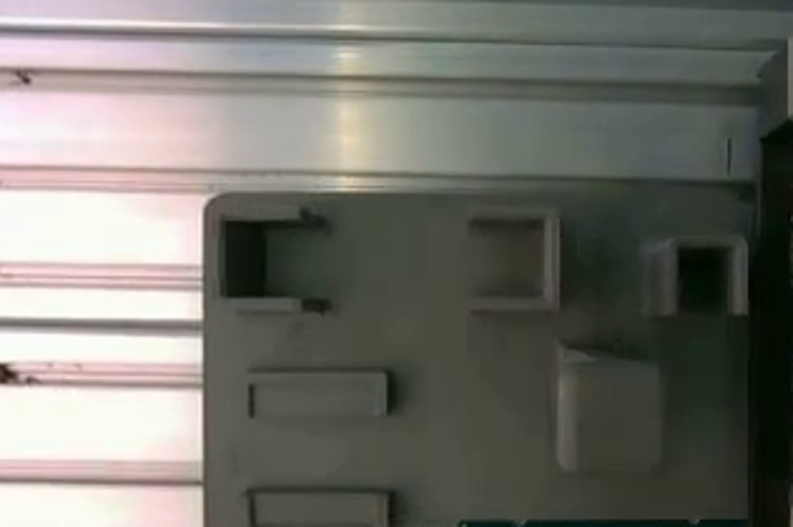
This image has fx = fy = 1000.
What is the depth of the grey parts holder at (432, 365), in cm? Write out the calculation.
Actual size: about 21.5 cm
Edges: (204, 447), (746, 447)
Size in pixels = 746 - 204 = 542 px
Depth = focal length * actual size / size in pixels = 1000 * 21.5 / 542 = 39.7 cm
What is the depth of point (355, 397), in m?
0.386
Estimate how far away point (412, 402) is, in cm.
39.5
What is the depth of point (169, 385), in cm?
39.8
